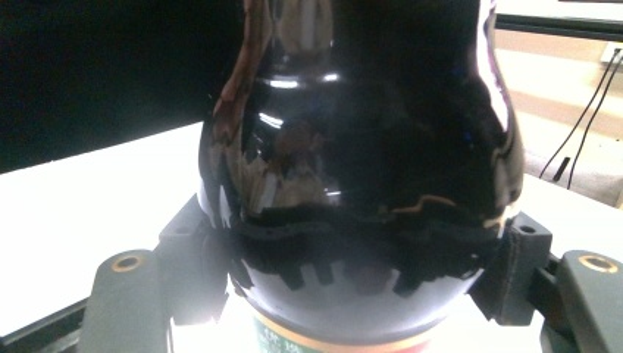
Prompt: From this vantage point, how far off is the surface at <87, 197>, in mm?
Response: About 325mm.

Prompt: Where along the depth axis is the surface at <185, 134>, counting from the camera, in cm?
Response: Roughly 45.1cm.

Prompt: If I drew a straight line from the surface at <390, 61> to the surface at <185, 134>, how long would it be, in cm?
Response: Around 44.3cm.

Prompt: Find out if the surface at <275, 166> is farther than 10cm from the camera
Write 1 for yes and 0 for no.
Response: 0

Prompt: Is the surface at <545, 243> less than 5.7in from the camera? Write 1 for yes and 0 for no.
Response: 1

